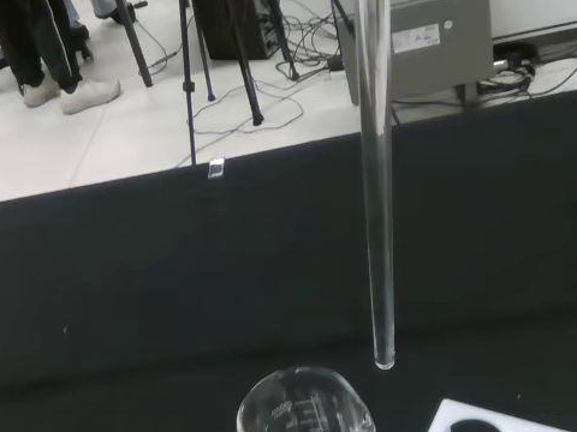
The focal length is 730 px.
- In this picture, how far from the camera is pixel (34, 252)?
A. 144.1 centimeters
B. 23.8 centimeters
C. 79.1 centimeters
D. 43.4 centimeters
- C
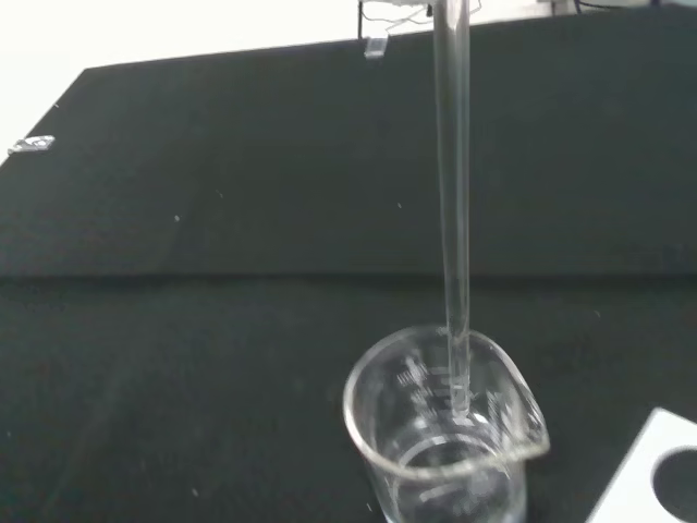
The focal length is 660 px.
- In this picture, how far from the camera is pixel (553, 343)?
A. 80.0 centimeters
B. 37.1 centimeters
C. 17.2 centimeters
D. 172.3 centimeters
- B
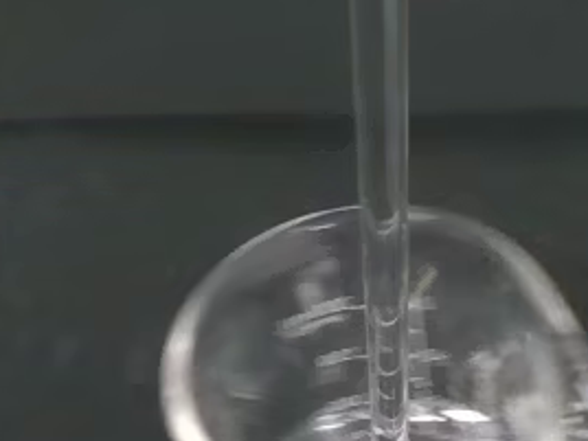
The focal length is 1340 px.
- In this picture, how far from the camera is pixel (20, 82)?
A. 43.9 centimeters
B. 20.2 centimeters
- A
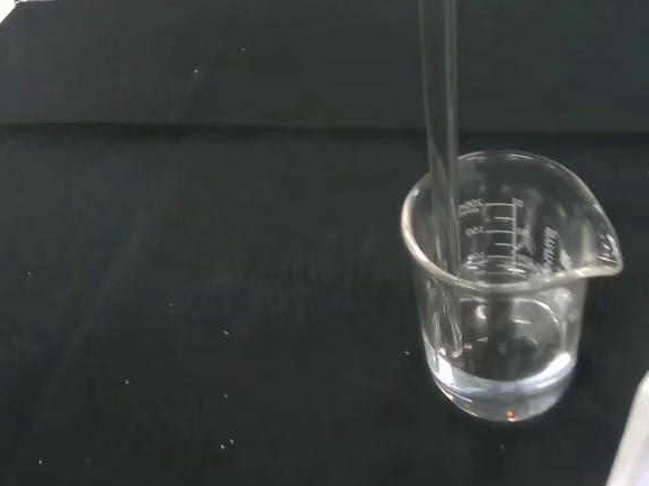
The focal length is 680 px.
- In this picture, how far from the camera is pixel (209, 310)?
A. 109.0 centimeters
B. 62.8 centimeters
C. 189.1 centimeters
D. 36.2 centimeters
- D
